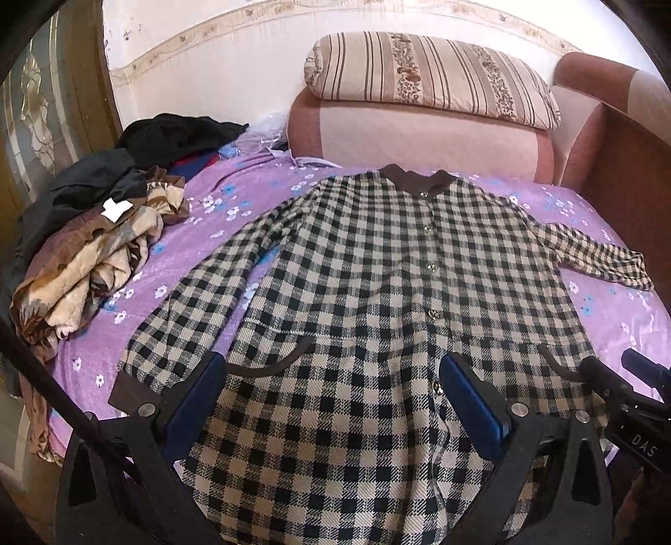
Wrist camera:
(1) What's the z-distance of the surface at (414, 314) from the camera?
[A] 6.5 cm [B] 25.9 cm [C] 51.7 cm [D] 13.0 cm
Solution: B
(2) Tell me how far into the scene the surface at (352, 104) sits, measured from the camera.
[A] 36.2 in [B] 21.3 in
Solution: B
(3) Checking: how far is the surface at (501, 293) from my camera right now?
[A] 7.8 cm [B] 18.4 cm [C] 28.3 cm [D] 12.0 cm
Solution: C
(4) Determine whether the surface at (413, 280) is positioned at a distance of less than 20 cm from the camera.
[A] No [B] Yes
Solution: A
